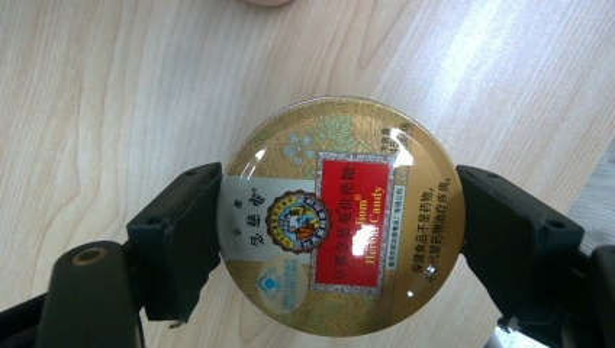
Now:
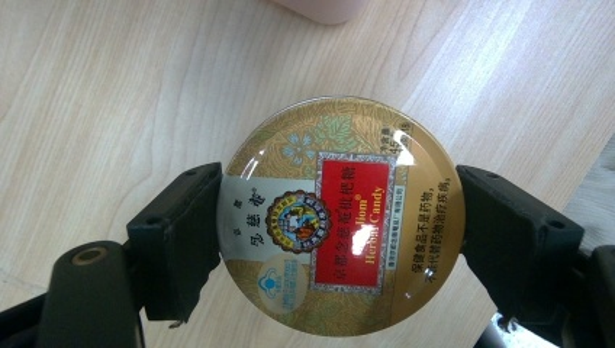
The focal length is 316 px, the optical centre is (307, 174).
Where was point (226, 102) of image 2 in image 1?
[159, 105]
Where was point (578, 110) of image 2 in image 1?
[578, 98]
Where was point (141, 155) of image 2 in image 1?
[66, 171]
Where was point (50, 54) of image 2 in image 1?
out of view
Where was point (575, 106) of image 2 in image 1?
[574, 93]
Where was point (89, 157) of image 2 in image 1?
[5, 175]
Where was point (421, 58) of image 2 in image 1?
[385, 42]
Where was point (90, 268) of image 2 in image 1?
on the gripper
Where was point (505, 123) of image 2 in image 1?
[490, 117]
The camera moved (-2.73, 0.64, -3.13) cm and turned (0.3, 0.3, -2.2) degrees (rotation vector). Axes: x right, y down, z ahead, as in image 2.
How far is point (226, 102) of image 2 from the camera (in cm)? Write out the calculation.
In image 1: (159, 105)
Lens distortion: small
With the camera's turn undone = (159, 105) rotated by (-0.3, -0.3, 2.2) degrees = (160, 101)
Shift in x = 160 - 226 = -66 px
Pixels from centre = 160 - 307 = -147 px
Depth = (focal length * move right - pixels from centre * move ahead) / shift = (316 * (-2.73) - (-147) * (-3.13)) / (-66) = (-862.68 - 460.11) / (-66) = -1322.79 / (-66) = 20.0 cm
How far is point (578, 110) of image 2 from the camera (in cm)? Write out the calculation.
In image 1: (578, 98)
Lens distortion: small
With the camera's turn undone = (578, 98) rotated by (-0.3, -0.3, 2.2) degrees = (577, 110)
Shift in x = 577 - 578 = -1 px, too small to triangulate
Depth by eye: about 18.1 cm
